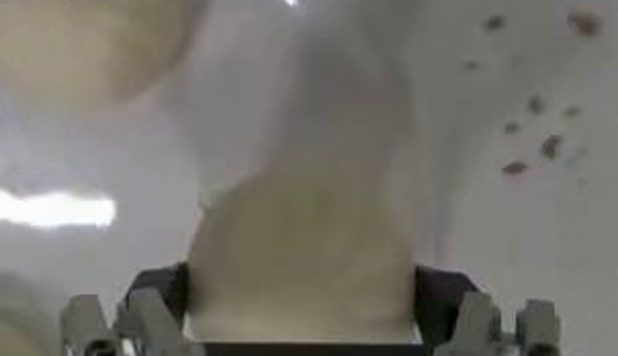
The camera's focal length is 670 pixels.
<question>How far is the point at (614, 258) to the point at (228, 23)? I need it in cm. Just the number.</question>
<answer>20.6</answer>
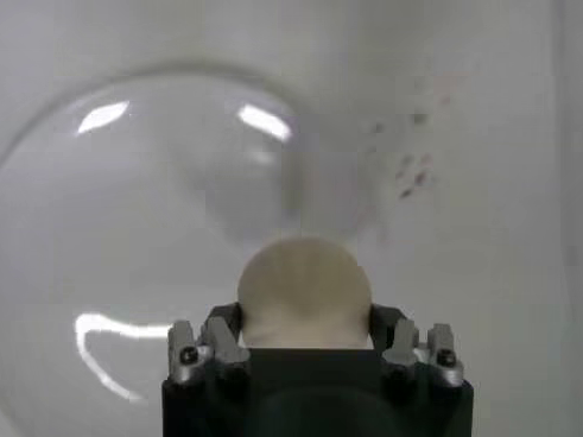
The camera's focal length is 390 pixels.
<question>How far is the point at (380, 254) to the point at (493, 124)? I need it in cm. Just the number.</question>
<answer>16.0</answer>
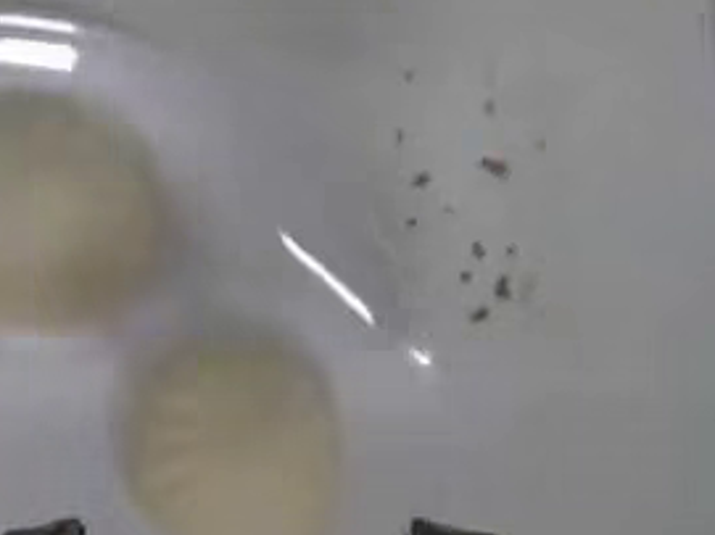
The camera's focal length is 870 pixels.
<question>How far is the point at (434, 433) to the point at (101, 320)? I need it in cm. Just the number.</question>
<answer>14.7</answer>
